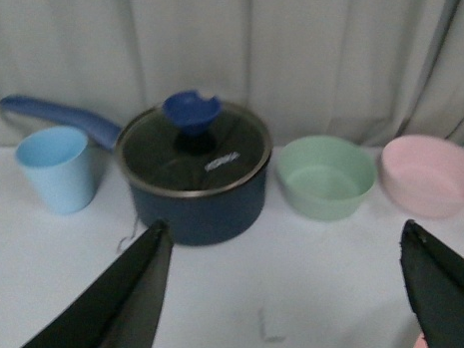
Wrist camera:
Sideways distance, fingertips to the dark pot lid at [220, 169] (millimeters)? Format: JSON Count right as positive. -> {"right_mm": -30}
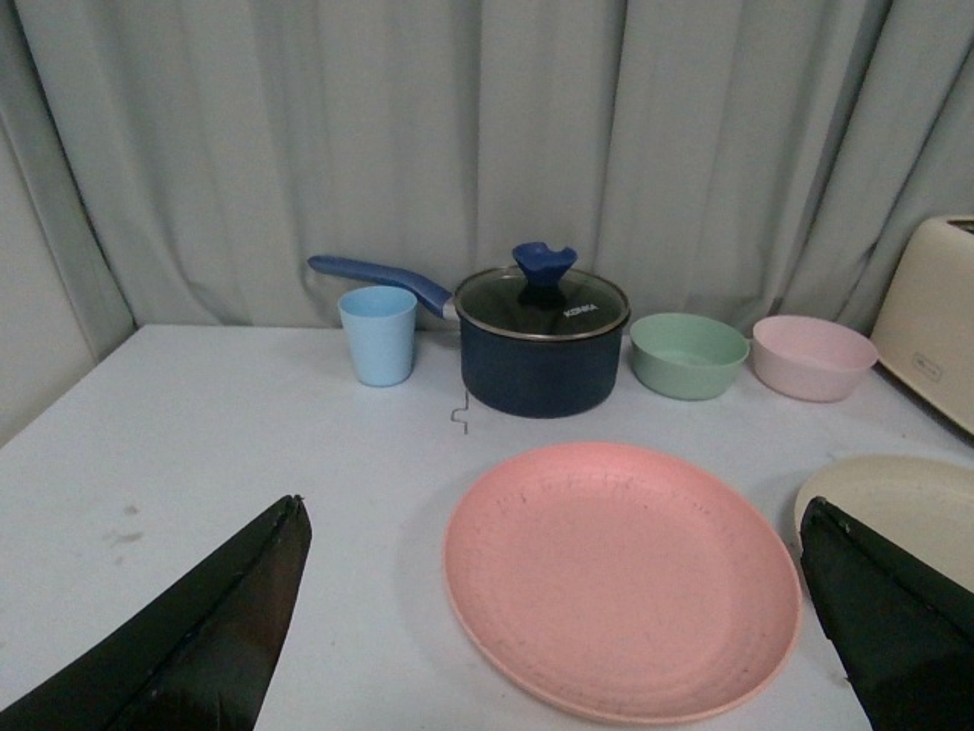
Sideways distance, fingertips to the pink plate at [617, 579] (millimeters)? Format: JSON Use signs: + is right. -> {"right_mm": 81}
